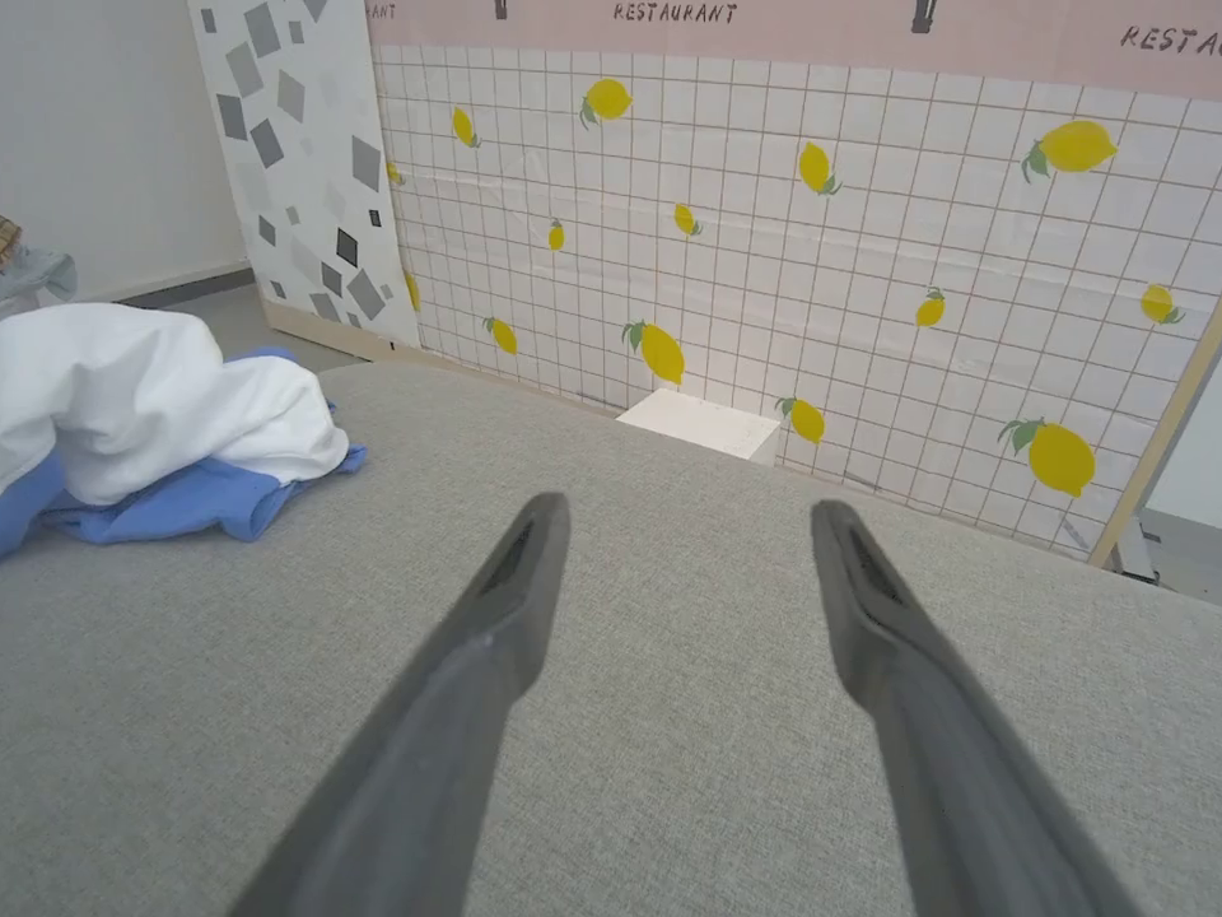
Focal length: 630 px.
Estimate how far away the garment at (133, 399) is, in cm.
33.7
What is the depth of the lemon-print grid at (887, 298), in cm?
98.7
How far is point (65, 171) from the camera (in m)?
1.438
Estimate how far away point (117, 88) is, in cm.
146.3
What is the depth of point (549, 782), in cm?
23.2
